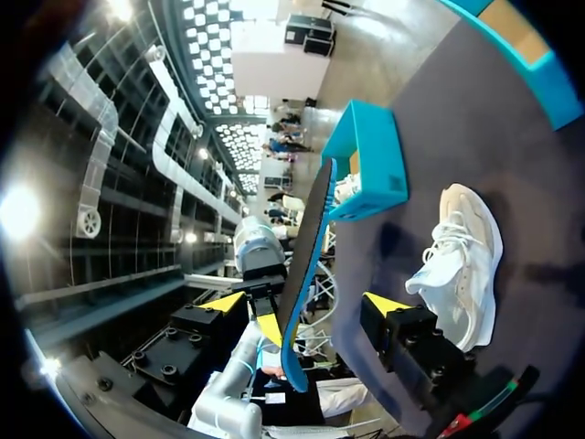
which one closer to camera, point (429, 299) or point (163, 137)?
Point (429, 299)
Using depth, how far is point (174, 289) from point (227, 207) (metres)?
3.85 m
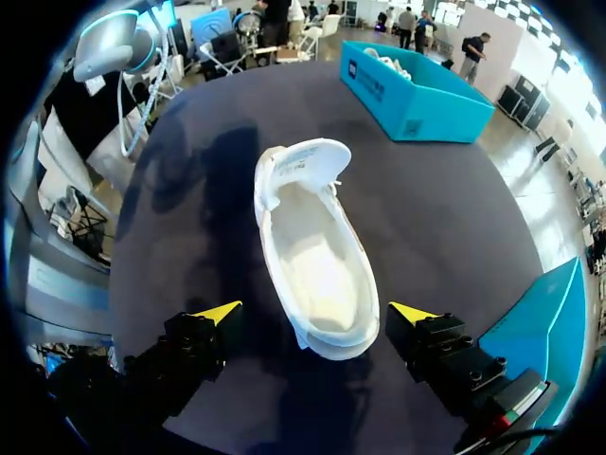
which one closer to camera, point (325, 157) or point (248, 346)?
Point (325, 157)
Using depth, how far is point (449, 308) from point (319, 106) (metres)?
0.50 m
